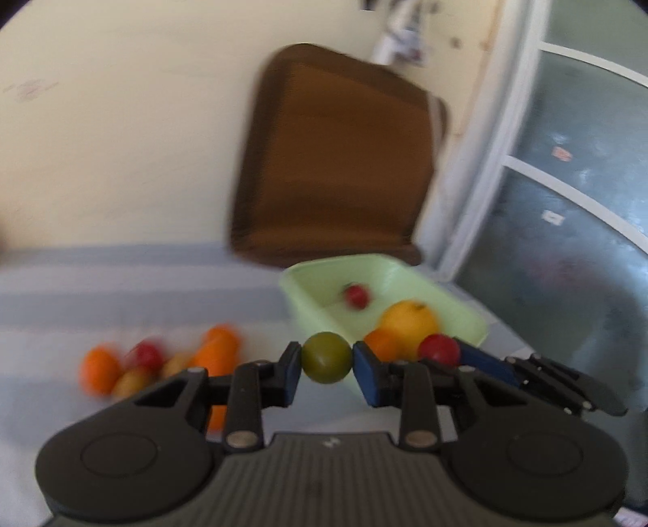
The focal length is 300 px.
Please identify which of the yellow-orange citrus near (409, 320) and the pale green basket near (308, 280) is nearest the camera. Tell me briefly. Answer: the yellow-orange citrus
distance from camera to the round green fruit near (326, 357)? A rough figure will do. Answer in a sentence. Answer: It's roughly 141 millimetres from the lens.
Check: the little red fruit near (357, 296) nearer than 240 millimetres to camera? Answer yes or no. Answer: No.
